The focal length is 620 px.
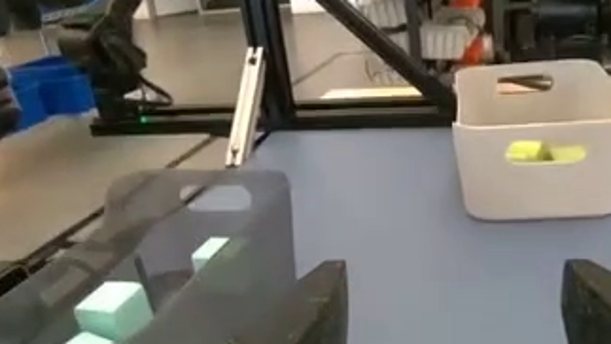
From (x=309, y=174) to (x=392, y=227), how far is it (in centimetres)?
17.2

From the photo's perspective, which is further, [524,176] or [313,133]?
[313,133]

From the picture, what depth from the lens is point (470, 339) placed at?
0.360m

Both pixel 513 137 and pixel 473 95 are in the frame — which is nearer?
pixel 513 137

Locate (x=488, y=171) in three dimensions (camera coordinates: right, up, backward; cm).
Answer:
(13.7, 0.1, -44.3)

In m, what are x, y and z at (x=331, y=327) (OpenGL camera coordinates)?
(0.004, -0.022, -0.086)

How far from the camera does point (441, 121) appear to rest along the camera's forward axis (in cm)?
71.7

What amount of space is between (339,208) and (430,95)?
0.193 m

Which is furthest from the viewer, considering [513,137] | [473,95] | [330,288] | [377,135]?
[377,135]

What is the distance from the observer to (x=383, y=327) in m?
0.386

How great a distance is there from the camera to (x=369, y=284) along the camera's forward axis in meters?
0.438

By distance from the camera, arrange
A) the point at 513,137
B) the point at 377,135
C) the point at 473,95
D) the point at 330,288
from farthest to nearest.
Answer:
the point at 377,135 → the point at 473,95 → the point at 513,137 → the point at 330,288

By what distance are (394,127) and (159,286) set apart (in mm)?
398

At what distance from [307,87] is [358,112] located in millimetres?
77

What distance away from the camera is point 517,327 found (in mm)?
362

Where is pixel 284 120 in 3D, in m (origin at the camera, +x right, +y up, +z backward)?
(-0.023, 0.064, -0.769)

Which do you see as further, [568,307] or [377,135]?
[377,135]

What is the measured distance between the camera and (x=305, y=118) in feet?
2.558

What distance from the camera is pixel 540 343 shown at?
345mm

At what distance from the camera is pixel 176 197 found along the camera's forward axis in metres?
0.435

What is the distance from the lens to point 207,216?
1.435 feet

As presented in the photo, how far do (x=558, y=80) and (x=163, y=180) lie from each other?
358mm

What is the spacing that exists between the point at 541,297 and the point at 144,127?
0.579 m
